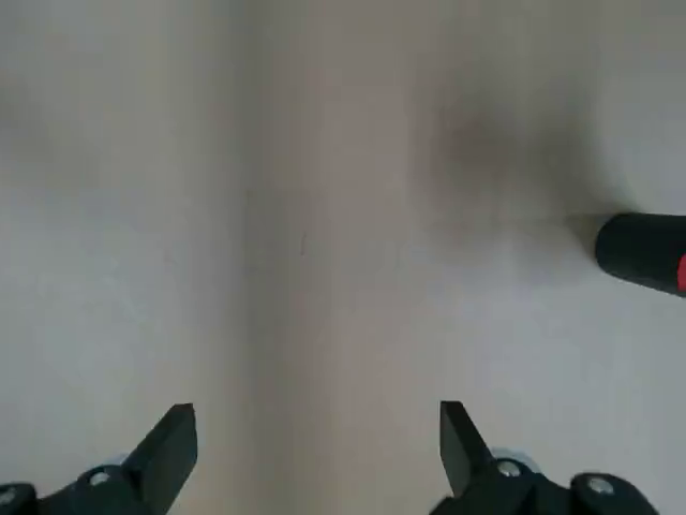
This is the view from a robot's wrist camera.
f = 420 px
[INFO] the vase located at 643,248 ↔ point 276,72 distance: 502 mm
[INFO] distance from camera to the vase located at 643,248: 473 mm
[INFO] point 652,364 to point 661,357 dist: 16 mm
[INFO] depth to point 283,300: 598 mm
[INFO] Euclidean distance point 25,128 to point 611,102: 799 mm
[INFO] camera depth of point 652,364: 608 mm
[INFO] point 25,128 distance from lens: 566 mm
